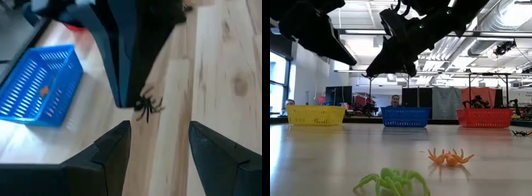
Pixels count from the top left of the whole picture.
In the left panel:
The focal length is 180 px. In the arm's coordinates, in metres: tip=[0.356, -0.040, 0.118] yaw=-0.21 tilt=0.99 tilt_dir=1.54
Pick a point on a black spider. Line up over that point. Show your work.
Black spider: at (148, 105)
Where the gripper would land: (183, 175)
Error right in the picture ≈ -0.013 m
Error up in the picture ≈ 0.032 m
Picture right, in the arm's axes = (cos(yaw), sin(yaw)) = (cos(-0.21), sin(-0.21)) = (0.978, -0.208)
Picture up, in the arm's axes = (-sin(yaw), cos(yaw)) = (0.208, 0.978)
Move = error right × picture right + error up × picture up = -0.013 × (0.978, -0.208) + 0.032 × (0.208, 0.978) = (-0.006, 0.034) m
New position = tip + move = (0.356, -0.040) + (-0.006, 0.034) = (0.350, -0.006) m
Distance to move = √((-0.006)² + 0.034²) = 0.035 m
Lined up before moving (within 0.02 m)? 0.035 ≥ 0.02, so no
